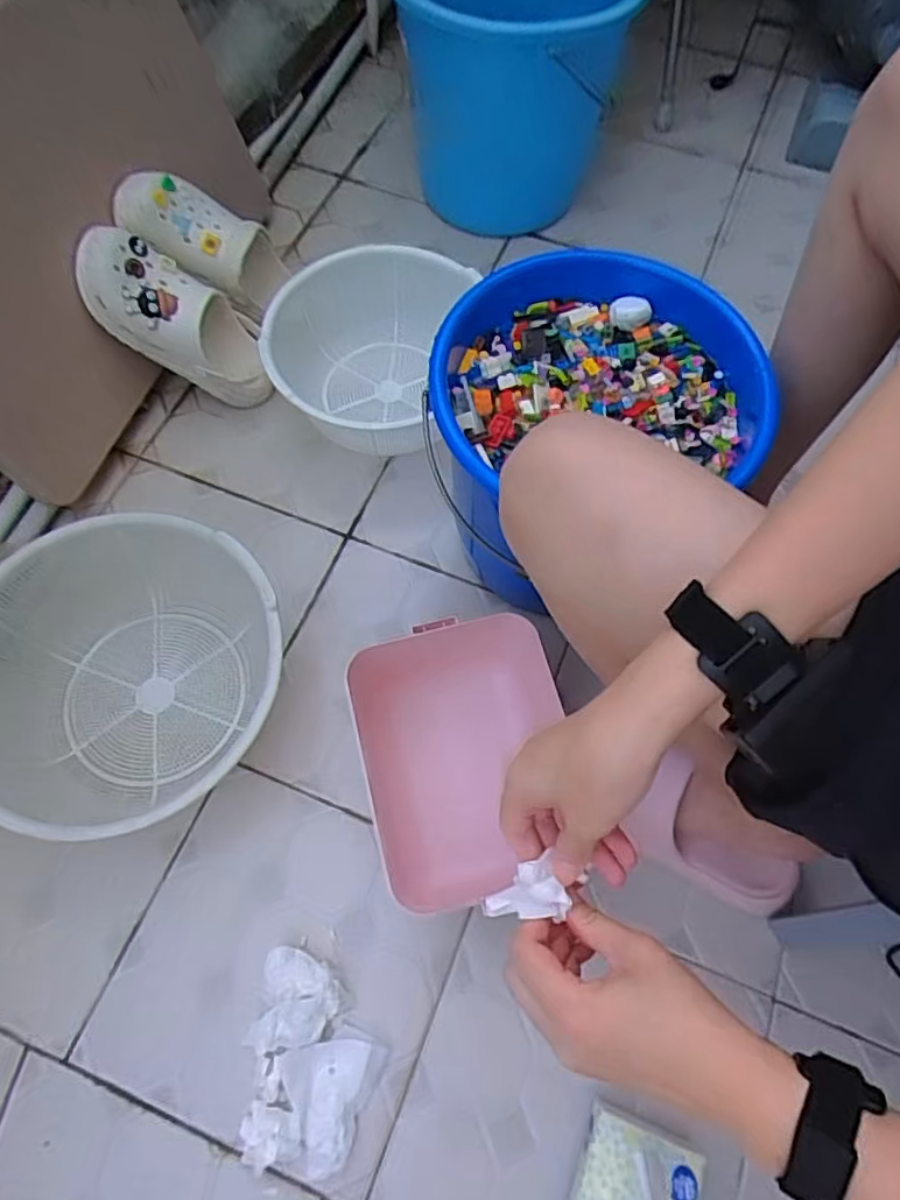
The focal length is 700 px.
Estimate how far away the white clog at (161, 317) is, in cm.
85.6
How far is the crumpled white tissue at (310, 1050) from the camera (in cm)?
62.7
